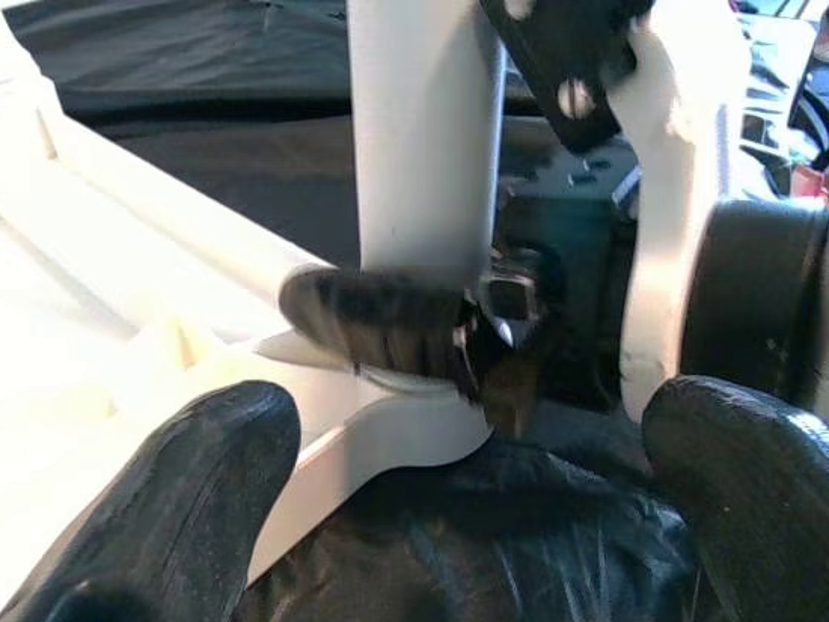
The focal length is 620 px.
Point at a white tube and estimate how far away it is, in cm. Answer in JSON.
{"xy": [427, 56], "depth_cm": 12.8}
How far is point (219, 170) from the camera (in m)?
0.324
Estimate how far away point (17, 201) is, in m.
0.275
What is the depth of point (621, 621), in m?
0.161
